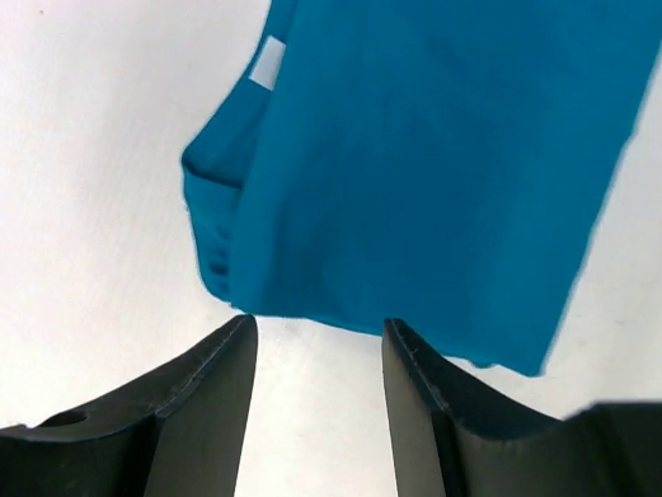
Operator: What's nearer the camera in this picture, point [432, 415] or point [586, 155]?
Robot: point [432, 415]
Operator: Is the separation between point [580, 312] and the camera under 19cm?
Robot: nope
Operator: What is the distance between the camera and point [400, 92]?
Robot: approximately 25.8cm
